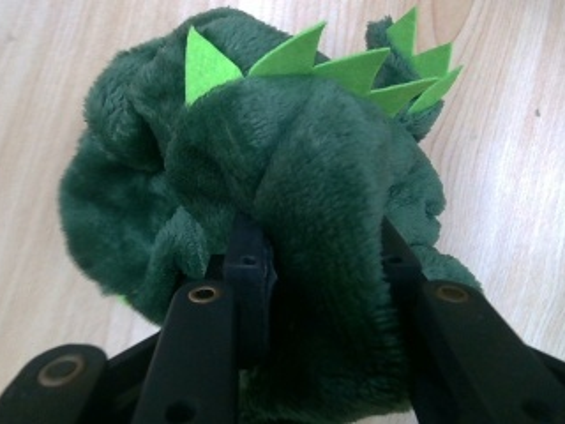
### From where this photo was taken, how far away is pixel (309, 377) in centimetres?
8

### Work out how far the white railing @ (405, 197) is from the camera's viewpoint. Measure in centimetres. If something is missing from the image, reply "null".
null

### Find the plush dinosaur. Give the pixel, then the depth in centimetres. If something is missing from the image, reply "null".
(147, 166), 14 centimetres

### What's the range from the camera to pixel (359, 271) in centimetres?
7

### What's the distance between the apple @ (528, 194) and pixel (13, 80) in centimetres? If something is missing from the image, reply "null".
null

